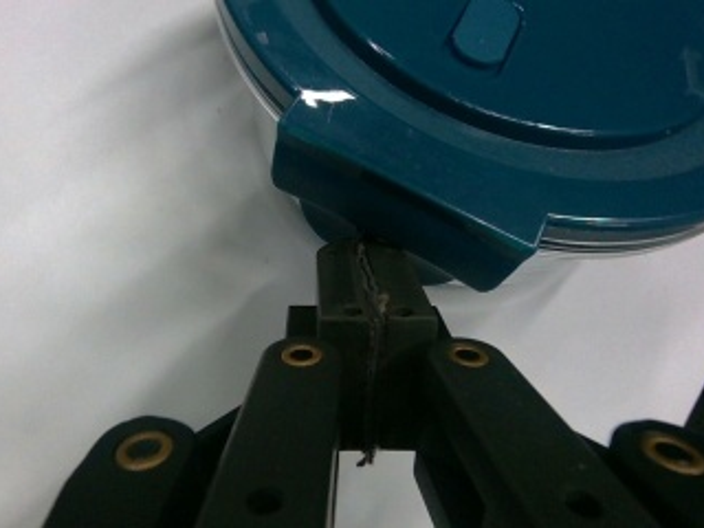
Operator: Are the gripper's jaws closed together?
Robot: Yes, they are.
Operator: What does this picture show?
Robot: A black robotic gripper is at the edge of a round container with a teal snap-on lid, on a white surface.
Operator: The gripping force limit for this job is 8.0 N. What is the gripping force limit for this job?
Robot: The gripping force limit is 8.0 N.
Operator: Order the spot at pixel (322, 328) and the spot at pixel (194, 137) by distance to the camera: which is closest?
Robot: The spot at pixel (322, 328).
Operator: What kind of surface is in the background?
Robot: It is a plain white or pale grey surface with soft shadows.
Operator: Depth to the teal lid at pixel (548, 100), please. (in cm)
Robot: 9.6 centimetres.
